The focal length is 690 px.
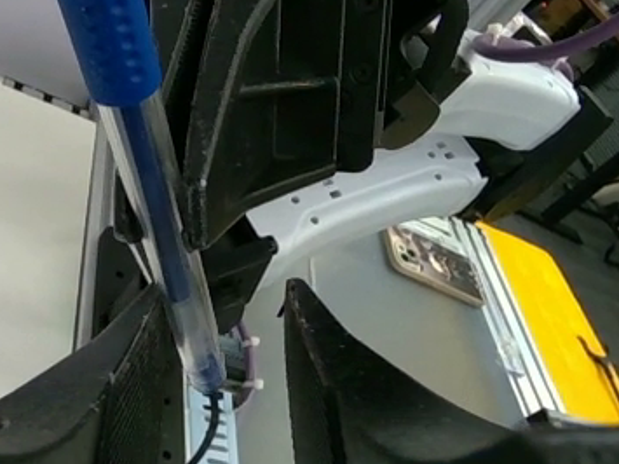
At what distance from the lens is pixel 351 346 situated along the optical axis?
0.351 ft

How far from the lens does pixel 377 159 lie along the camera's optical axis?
46.9 centimetres

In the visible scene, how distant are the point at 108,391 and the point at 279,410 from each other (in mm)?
488

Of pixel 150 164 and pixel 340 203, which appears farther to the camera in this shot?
pixel 340 203

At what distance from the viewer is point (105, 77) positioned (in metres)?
0.086

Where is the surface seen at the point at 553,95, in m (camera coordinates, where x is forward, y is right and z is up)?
(0.443, 0.151, 0.086)

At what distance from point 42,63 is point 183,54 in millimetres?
599

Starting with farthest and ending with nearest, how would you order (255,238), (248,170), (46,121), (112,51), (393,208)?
(46,121), (393,208), (255,238), (248,170), (112,51)

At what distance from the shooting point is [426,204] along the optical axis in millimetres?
485

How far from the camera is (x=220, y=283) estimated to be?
399mm

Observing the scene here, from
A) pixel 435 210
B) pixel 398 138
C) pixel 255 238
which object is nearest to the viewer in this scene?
pixel 398 138

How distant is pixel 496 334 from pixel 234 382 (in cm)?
42.0

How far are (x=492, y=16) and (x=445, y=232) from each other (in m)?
0.326

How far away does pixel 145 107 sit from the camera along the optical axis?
0.093 metres

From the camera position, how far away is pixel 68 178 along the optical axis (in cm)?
57.1

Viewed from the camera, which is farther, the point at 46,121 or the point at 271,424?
the point at 46,121

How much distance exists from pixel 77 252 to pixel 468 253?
56.7cm

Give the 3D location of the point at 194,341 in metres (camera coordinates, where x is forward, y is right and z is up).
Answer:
(0.136, -0.023, -0.022)

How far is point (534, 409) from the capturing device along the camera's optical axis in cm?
79.6

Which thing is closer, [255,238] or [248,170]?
[248,170]

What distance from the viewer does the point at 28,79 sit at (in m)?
0.664

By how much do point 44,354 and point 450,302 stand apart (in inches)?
20.09

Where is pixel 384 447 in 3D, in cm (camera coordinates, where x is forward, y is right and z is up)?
(6.3, 0.7, -1.9)
